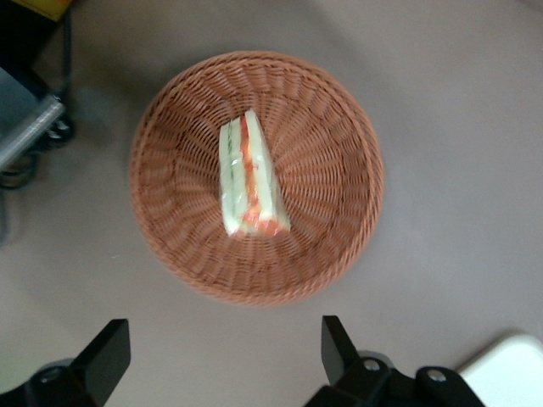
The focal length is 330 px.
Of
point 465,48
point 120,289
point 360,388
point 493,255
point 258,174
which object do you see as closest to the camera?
point 360,388

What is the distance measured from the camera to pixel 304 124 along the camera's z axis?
15.57 inches

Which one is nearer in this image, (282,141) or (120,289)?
(282,141)

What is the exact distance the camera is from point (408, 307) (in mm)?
450

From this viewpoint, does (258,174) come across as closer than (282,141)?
Yes

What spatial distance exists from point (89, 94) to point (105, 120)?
37mm

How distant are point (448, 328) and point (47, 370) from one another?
1.590ft

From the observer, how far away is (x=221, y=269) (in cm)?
42.8

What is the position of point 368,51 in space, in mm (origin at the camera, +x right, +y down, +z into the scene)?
(112, -185, 386)

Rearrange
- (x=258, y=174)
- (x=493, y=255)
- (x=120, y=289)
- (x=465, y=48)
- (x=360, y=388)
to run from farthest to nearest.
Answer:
(x=120, y=289)
(x=493, y=255)
(x=465, y=48)
(x=258, y=174)
(x=360, y=388)

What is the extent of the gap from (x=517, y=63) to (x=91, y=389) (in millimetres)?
491

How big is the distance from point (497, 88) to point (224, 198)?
13.55 inches

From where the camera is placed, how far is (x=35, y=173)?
1.461ft

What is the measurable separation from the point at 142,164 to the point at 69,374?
1.027 feet

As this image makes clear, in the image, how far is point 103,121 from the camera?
0.425 meters

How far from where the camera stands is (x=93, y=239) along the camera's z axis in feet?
1.515

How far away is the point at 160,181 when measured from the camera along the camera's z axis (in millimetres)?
411

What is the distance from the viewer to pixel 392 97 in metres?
0.395

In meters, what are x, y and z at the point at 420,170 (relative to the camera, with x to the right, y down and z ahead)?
(0.184, -0.046, 0.411)

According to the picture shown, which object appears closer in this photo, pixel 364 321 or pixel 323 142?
pixel 323 142

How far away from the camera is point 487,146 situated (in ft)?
1.310

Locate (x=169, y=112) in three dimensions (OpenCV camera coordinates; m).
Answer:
(-0.121, -0.110, 0.379)

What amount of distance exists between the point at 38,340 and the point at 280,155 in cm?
46.8
